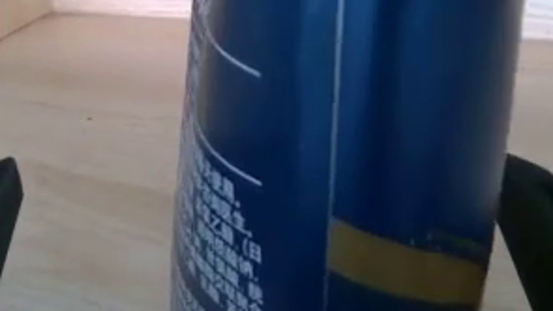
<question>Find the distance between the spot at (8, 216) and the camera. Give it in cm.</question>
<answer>10.9 cm</answer>
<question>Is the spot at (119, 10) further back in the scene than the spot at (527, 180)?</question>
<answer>yes</answer>
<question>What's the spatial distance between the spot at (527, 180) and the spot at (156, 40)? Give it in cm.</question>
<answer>34.4 cm</answer>
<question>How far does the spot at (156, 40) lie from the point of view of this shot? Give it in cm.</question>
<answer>42.3 cm</answer>
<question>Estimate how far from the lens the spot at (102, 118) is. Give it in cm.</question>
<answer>33.3 cm</answer>
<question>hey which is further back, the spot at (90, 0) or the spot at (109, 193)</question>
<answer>the spot at (90, 0)</answer>
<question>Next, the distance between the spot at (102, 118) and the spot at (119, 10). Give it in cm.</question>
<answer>16.9 cm</answer>
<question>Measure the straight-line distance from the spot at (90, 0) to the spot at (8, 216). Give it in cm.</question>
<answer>40.5 cm</answer>
